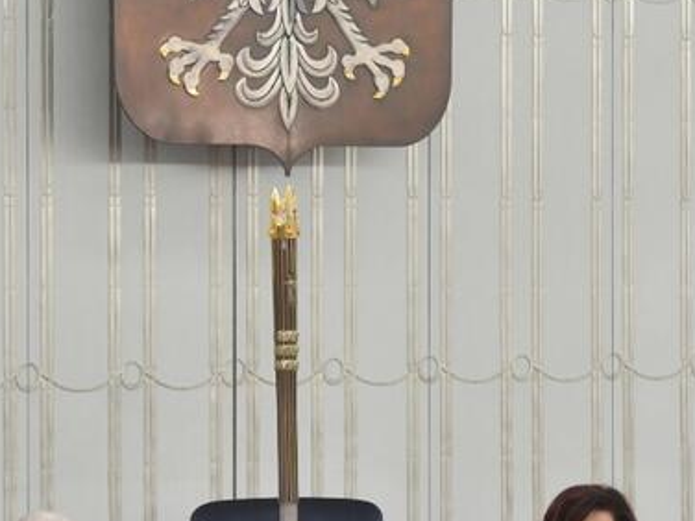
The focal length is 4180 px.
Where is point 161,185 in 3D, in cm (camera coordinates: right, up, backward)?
(-48, 19, -1080)

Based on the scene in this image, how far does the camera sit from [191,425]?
35.4ft

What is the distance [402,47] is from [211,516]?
4.82 feet

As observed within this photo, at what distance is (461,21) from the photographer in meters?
11.4

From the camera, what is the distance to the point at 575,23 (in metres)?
11.6

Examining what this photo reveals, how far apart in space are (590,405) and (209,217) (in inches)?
53.3

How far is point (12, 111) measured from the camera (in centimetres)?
1053

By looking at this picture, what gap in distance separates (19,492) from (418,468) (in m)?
1.24

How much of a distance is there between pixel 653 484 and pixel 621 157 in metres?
0.92

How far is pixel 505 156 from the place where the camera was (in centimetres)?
1143

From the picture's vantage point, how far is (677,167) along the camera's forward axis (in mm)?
11791

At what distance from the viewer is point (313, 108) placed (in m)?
10.9

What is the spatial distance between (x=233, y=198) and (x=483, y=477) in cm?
108

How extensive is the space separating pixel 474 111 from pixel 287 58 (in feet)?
2.40

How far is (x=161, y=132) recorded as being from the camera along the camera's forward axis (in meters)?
10.6

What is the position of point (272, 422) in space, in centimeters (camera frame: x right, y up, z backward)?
(-20, -42, -1090)

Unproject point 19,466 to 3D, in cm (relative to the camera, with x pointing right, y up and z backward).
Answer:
(-82, -52, -1050)

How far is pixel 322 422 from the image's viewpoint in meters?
11.1
